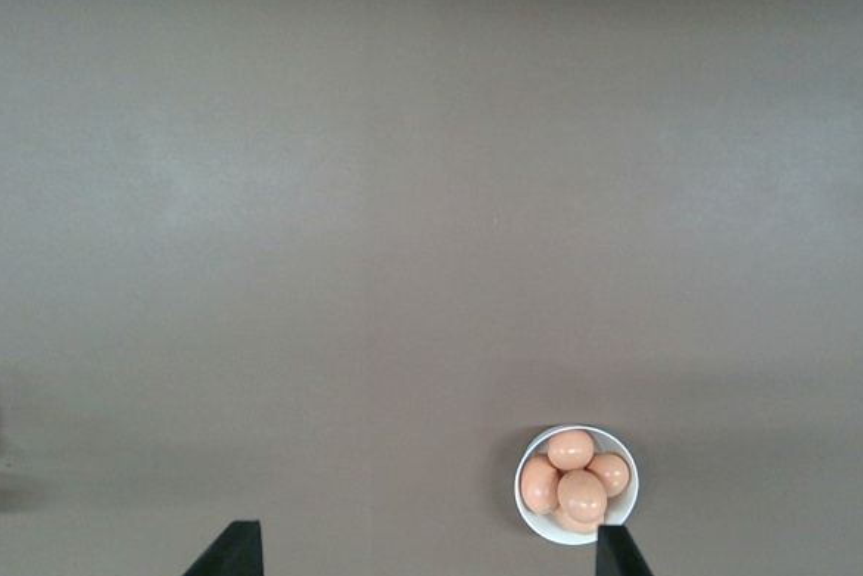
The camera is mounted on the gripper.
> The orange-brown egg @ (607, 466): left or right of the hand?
right
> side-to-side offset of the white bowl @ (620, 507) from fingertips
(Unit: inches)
6.2 inches right
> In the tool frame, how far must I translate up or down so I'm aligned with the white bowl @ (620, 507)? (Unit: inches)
6.1 inches down
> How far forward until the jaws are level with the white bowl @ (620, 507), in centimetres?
approx. 36.7 centimetres
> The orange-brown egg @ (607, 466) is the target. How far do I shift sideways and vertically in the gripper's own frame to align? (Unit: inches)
5.7 inches right; 4.5 inches down
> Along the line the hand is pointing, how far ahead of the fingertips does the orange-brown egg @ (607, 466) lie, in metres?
approx. 0.367 metres
